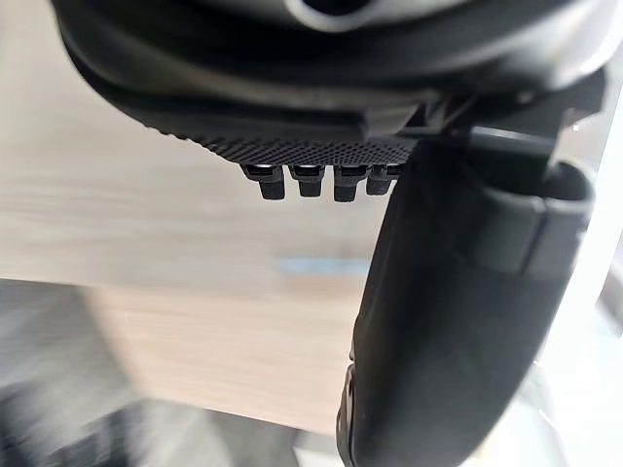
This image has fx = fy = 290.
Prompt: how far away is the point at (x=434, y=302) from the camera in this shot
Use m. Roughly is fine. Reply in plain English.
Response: The estimated depth of the point at (x=434, y=302) from the camera is 0.05 m.

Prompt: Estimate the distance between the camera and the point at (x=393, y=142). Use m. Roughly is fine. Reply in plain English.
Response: The camera sees the point at (x=393, y=142) at a depth of 0.06 m.

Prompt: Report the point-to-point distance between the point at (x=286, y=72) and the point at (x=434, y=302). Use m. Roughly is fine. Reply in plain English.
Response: The real-world distance between the point at (x=286, y=72) and the point at (x=434, y=302) is approximately 0.04 m.

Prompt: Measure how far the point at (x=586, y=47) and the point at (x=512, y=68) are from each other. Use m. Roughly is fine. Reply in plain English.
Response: Going straight from the point at (x=586, y=47) to the point at (x=512, y=68) covers 0.01 m.

